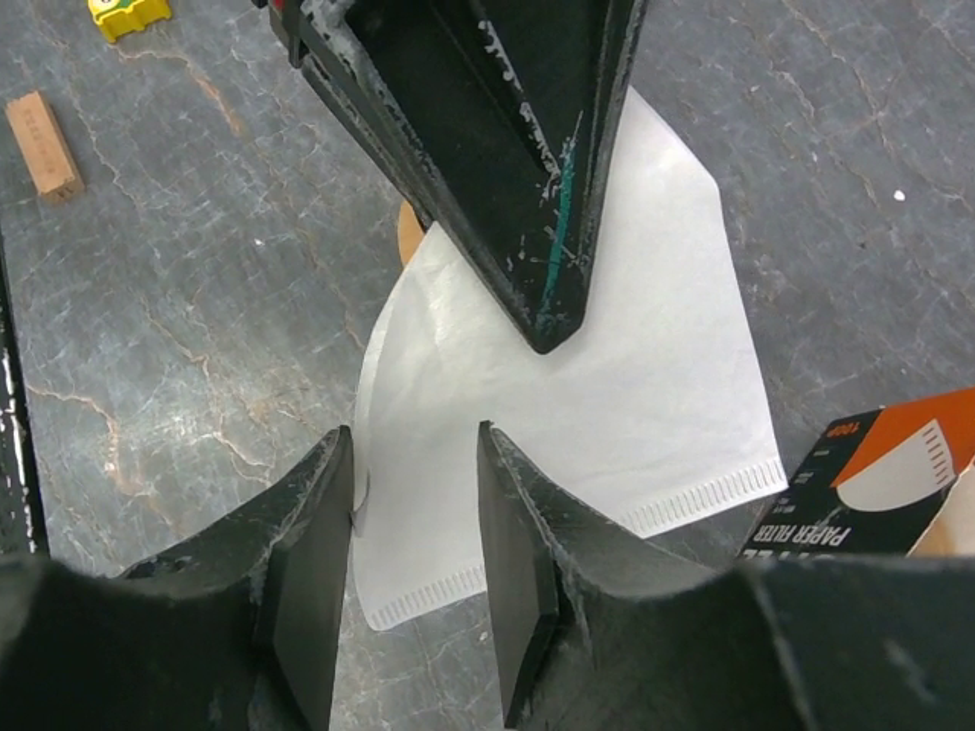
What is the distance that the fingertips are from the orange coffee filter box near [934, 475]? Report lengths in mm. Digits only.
233
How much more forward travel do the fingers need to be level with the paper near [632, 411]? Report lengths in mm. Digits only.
10
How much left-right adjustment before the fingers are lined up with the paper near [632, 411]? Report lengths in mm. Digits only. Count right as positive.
52
